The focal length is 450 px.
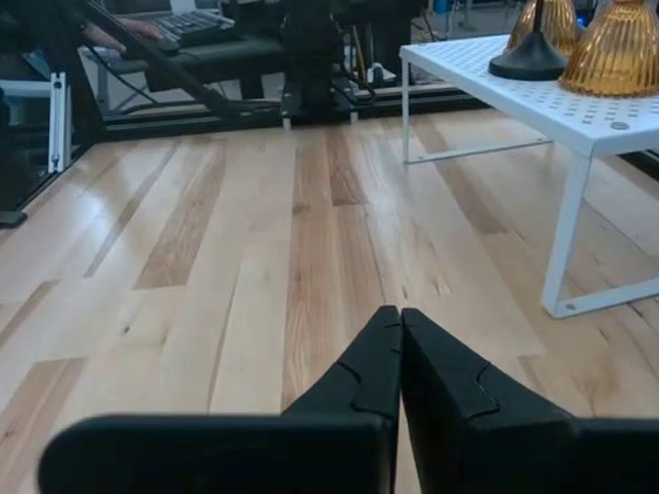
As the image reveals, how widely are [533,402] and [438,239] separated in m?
0.362

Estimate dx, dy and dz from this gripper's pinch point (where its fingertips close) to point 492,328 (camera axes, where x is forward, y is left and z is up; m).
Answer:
(0.202, -0.099, -0.039)

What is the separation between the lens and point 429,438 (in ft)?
0.237

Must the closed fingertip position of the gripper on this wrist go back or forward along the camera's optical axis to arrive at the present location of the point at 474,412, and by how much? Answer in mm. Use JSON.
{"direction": "back", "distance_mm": 51}

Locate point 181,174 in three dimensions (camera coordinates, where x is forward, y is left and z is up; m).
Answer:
(0.594, 0.191, 0.094)

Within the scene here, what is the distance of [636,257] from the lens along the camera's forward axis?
361 mm

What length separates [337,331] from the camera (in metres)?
0.323

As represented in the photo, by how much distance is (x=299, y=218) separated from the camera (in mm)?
468

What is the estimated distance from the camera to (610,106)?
0.274m

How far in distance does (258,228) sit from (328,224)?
0.234ft

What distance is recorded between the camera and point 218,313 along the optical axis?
0.353 m

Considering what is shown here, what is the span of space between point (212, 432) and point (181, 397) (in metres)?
0.279

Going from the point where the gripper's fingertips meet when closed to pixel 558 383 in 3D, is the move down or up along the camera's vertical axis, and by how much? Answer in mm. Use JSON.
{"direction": "down", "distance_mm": 65}

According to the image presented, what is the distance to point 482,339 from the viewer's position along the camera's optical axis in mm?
302

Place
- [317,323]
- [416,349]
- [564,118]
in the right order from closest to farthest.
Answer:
[416,349]
[564,118]
[317,323]

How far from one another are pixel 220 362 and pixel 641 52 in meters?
0.349

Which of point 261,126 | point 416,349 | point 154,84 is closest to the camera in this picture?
point 416,349

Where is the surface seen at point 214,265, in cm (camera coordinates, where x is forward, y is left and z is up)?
(41.0, 10.3, -1.7)

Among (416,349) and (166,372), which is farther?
(166,372)

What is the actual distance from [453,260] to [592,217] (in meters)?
0.159

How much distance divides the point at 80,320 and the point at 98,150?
0.432m

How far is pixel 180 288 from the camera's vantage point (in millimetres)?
385

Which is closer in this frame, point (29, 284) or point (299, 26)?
point (29, 284)

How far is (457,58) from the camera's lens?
0.425 m

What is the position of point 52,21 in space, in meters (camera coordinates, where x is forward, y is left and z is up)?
(0.637, 0.380, 0.312)

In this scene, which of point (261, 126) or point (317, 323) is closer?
point (317, 323)

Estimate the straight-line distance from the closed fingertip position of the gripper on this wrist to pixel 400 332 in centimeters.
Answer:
2.3
